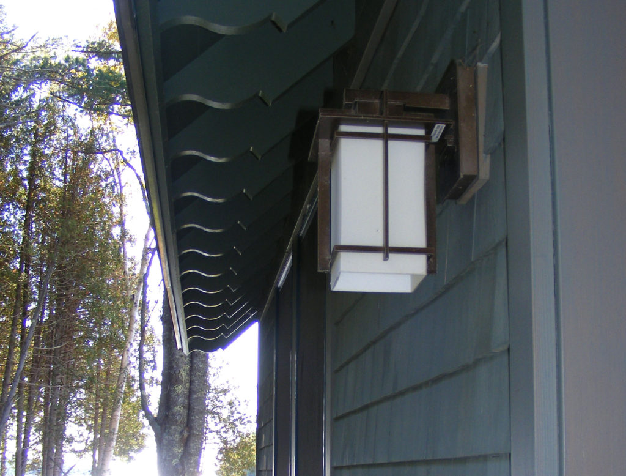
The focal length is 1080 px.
the wall-mounted lantern width estimate:
0.19 meters
true length of the horizontal mullion bar near <381, 248>:
0.13 meters
physical length of the vertical mullion bar near <386, 191>:
0.17 meters
the wall-mounted lantern length estimate:
0.32 meters
the horizontal mullion bar near <381, 248> distance to camera:
1.35 meters
